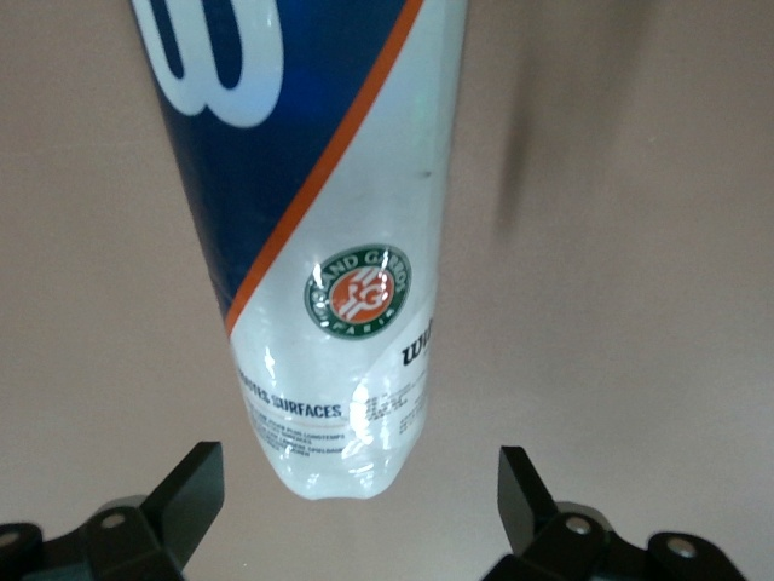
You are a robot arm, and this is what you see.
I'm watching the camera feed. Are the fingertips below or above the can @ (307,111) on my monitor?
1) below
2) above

1) below

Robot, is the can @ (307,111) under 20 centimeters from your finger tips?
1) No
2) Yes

2) Yes

